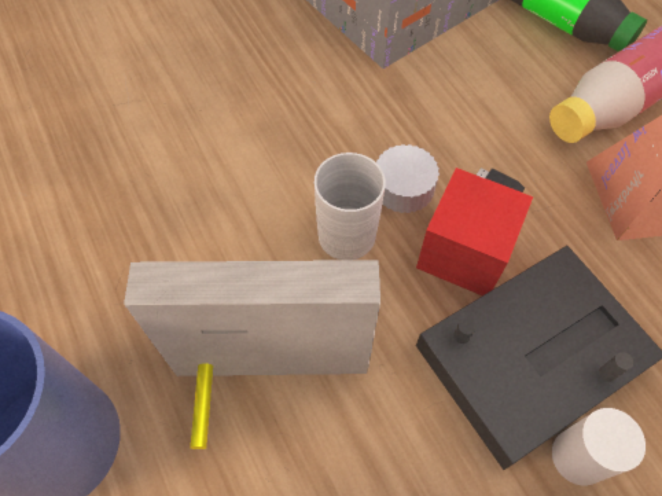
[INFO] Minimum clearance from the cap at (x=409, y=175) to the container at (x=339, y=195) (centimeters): 1.5
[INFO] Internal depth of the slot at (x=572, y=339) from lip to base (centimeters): 0.5
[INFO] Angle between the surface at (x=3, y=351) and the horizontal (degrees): 90
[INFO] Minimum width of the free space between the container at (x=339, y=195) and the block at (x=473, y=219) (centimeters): 3.1
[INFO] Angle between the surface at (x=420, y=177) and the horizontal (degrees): 0
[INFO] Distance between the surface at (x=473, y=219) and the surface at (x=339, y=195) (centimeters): 9.3
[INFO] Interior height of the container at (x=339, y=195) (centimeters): 5.7
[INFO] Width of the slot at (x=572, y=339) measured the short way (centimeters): 1.5
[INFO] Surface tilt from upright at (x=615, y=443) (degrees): 90
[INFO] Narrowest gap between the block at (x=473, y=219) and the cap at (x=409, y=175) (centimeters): 1.1
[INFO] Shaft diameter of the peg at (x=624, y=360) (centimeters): 1.0
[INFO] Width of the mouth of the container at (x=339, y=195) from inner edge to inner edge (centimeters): 4.0
